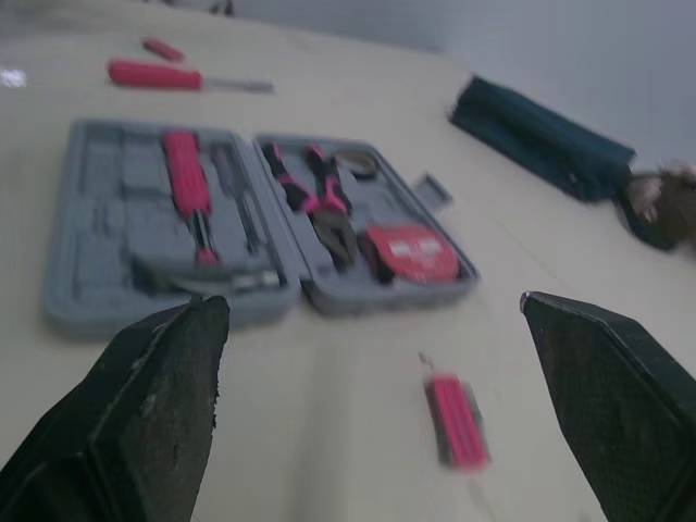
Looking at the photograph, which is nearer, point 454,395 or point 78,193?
point 454,395

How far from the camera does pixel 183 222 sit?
26.7 centimetres

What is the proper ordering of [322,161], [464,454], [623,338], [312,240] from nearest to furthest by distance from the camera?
[623,338] → [464,454] → [312,240] → [322,161]

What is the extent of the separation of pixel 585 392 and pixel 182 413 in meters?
0.070

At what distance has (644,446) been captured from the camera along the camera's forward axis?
62 mm

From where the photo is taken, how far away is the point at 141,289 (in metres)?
0.220

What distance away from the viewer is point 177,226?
26.0 cm

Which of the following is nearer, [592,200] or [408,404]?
[408,404]

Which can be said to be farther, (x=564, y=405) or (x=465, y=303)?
(x=465, y=303)

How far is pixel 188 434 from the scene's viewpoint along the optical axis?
0.073 metres

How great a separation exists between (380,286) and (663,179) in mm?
418

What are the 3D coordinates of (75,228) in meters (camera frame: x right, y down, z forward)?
(-0.154, -0.020, 0.236)

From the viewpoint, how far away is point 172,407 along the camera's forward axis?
0.219ft

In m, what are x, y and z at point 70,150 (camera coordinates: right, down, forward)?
(-0.190, -0.077, 0.285)

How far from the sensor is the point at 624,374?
6.5 centimetres

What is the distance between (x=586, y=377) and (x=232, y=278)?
19.4 cm

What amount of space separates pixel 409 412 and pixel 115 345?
0.180m

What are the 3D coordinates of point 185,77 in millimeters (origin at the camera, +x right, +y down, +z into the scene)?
(-176, -197, 448)

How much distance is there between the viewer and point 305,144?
0.388m

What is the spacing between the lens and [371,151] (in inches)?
16.27

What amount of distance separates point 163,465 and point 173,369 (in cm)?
1.4

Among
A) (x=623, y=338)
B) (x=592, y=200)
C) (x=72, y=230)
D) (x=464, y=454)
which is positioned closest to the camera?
(x=623, y=338)

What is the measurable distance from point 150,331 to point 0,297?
0.192 m
